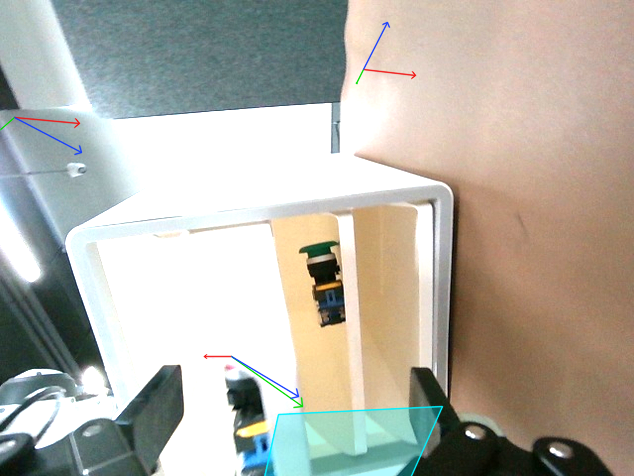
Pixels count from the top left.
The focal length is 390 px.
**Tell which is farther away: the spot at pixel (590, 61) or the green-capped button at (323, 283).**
the green-capped button at (323, 283)

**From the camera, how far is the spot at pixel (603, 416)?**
18.9 cm

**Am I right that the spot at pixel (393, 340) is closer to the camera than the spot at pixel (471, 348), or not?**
no

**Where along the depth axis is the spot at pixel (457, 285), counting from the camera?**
33.1 cm

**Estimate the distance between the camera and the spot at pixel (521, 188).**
23.3 cm

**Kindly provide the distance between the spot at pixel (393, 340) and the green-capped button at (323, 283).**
14.8 cm

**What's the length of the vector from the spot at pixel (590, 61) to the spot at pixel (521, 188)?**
7.7 cm

